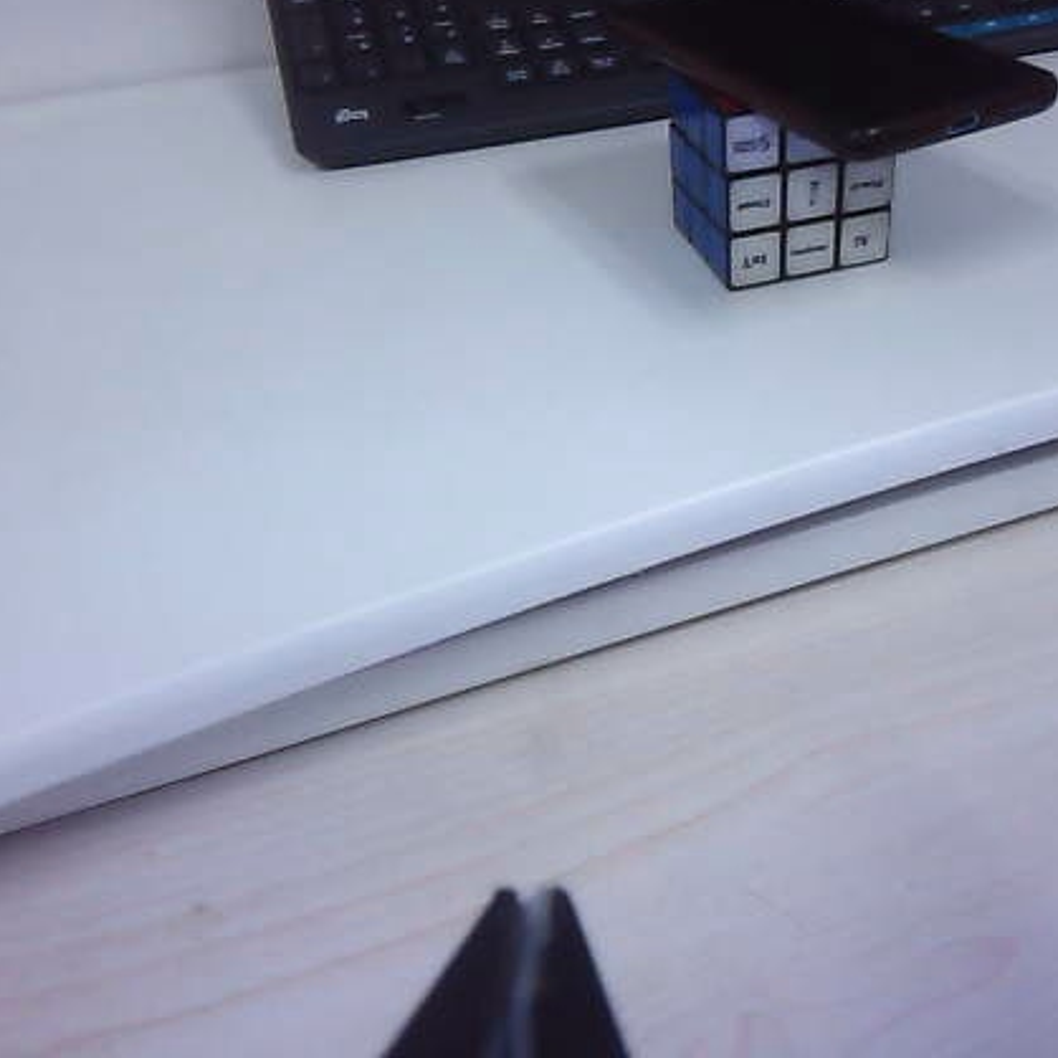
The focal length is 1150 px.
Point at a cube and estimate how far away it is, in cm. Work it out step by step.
Pixel: (770, 208)
Edges: (674, 180), (892, 191)
Apparent size = sqrt((892 - 674)**2 + (191 - 180)**2) = 218 px
Real size ~ 7.2 cm
Distance = focal length * real size / apparent size = 1150 * 7.2 / 218 = 38.0 cm
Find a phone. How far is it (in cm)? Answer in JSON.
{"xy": [861, 82], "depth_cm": 33.0}
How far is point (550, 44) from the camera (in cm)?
50.8
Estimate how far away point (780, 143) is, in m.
0.348
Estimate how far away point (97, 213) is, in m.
0.455
